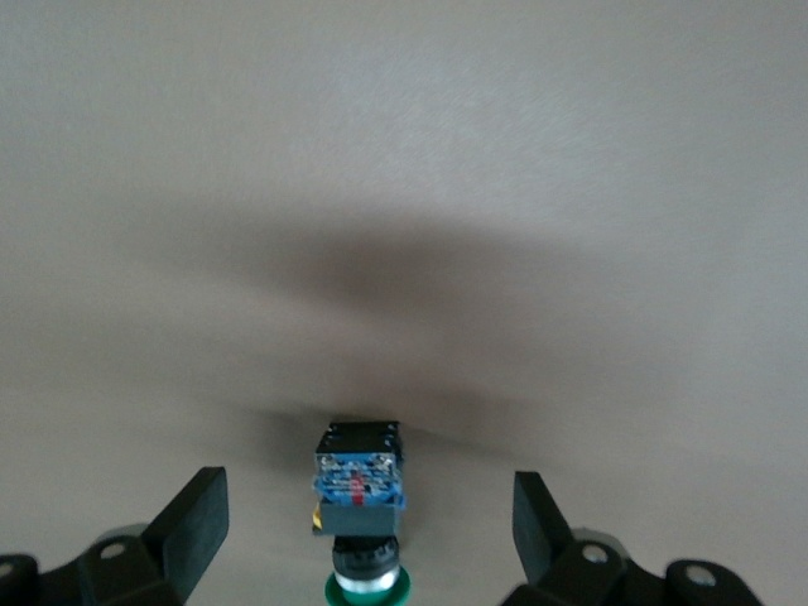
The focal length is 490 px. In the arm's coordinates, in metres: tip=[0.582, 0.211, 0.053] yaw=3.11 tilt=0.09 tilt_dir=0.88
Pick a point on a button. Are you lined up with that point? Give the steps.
Button: at (360, 485)
Going straight down, the gripper lands at: (389, 412)
Gap right in the image ≈ -0.009 m
Gap up in the image ≈ -0.019 m
Image right, in the arm's axes = (cos(yaw), sin(yaw)) = (cos(3.11), sin(3.11)) = (-1.000, 0.032)
Image up, in the arm's axes = (-sin(yaw), cos(yaw)) = (-0.032, -1.000)
Move = gap right · image right + gap up · image up = -0.009 · (-1.000, 0.032) + (-0.019) · (-0.032, -1.000) = (0.010, 0.019) m
Target = tip + move = (0.582, 0.211) + (0.010, 0.019) = (0.592, 0.230) m
Distance to move = √(0.010² + 0.019²) = 0.021 m
Lined up (within 0.02 m)? 0.021 ≥ 0.02, so no
